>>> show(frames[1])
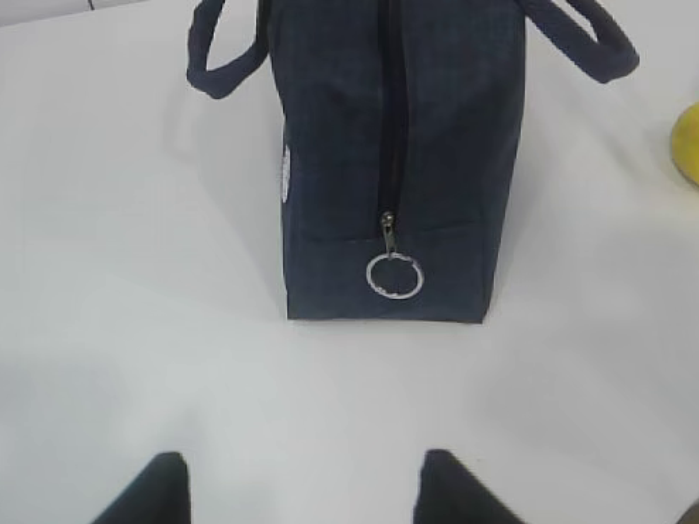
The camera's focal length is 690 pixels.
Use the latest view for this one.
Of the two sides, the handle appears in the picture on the right.
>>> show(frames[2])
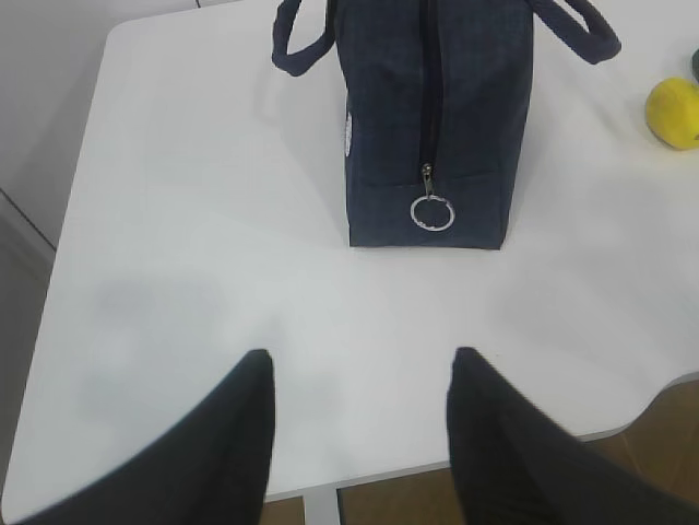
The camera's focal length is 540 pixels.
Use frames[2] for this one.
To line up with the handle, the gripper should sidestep right.
